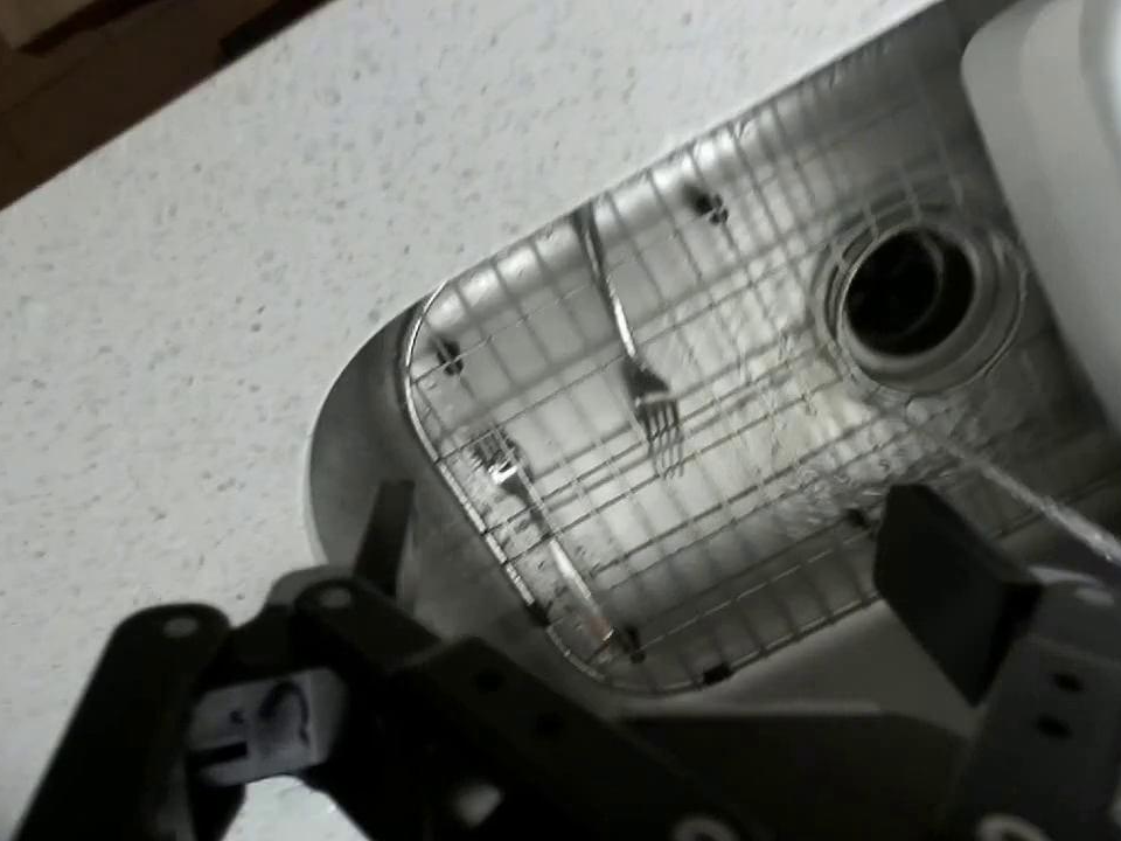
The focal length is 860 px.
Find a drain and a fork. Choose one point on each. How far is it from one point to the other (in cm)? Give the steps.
Drain: at (927, 272), depth ≈ 58.1 cm
Fork: at (496, 453), depth ≈ 57.9 cm
Offset in the image plane ≈ 31.7 cm
Depth offset = 58.1 − 57.9 = 0.2 cm
Straight-line distance = √(offset in the image plane² + depth offset²) = √(31.7² + 0.2²) = 31.7 cm
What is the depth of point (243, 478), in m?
0.331
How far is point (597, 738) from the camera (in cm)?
8.3
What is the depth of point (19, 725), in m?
0.363
